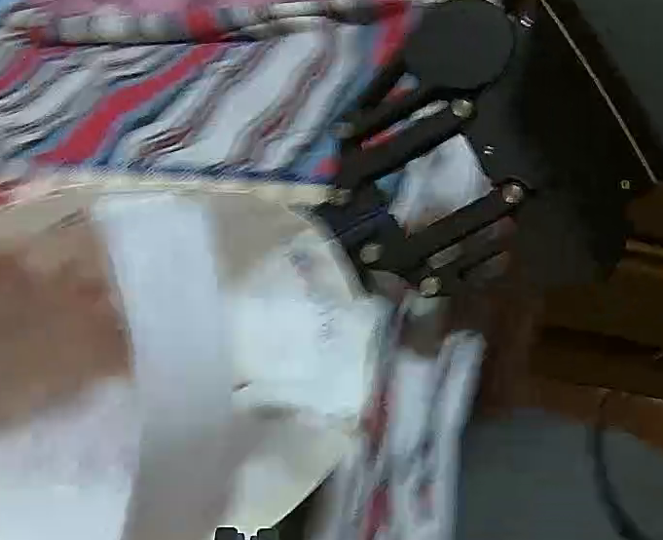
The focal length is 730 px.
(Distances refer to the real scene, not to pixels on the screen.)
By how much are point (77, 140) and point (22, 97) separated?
122 millimetres

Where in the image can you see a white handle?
(172, 354)

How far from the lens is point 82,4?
2.210 feet

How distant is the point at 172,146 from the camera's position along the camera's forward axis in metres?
0.398

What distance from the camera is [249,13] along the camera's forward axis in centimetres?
58.1

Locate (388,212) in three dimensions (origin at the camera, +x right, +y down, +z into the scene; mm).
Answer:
(23, -23, 288)

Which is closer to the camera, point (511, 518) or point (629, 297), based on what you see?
point (511, 518)

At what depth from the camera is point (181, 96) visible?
459 millimetres

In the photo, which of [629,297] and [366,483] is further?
[629,297]

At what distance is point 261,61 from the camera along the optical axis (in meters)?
0.516

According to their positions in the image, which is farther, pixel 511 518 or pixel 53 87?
pixel 53 87

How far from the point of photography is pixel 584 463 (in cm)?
26.2

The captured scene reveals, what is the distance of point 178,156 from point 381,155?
0.475 feet

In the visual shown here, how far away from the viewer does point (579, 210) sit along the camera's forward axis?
26.4cm

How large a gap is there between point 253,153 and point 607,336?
0.695m

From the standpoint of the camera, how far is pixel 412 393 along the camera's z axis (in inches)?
10.78

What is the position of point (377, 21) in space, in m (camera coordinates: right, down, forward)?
(0.041, -0.204, 0.577)

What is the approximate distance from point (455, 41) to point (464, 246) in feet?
0.264
